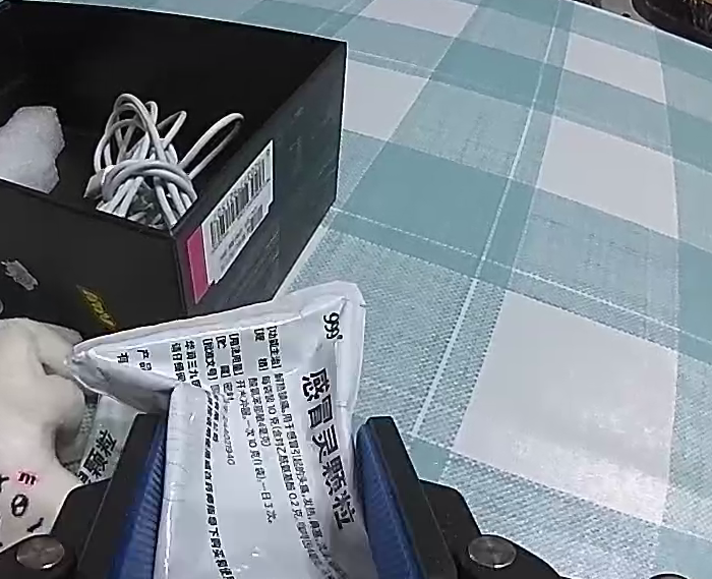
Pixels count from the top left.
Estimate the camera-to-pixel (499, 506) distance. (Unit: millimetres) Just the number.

177

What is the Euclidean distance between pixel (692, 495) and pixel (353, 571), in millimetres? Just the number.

140

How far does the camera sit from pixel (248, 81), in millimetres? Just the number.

232

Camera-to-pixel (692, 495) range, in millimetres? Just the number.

182

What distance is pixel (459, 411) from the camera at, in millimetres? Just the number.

199

